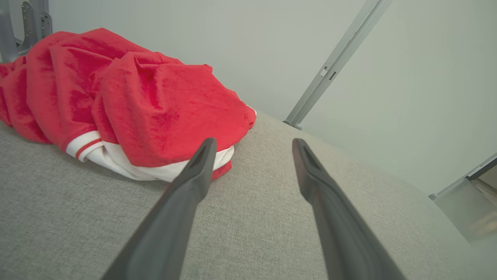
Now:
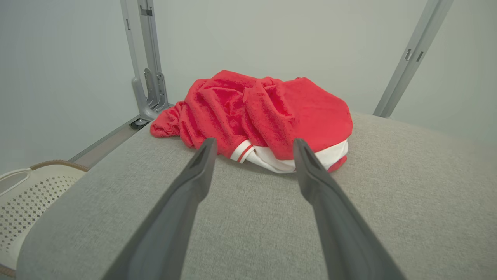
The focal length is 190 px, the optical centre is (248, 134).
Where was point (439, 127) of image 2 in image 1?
[334, 140]
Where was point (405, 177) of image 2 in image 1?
[285, 191]
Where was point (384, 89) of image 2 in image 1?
[299, 98]
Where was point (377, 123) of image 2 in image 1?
[279, 131]
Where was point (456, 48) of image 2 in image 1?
[360, 76]
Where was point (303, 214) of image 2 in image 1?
hidden
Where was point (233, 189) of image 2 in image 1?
[56, 199]
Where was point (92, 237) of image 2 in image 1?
out of view
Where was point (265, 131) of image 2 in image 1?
[118, 124]
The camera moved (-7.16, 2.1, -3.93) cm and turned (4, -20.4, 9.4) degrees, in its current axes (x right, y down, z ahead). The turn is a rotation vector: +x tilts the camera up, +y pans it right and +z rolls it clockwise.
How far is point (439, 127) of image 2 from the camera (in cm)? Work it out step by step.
In image 1: (334, 140)
Lens distortion: too large to triangulate
Depth ≈ 73.0 cm
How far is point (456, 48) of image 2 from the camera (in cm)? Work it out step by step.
In image 1: (360, 76)
Lens distortion: too large to triangulate
Depth ≈ 58.9 cm
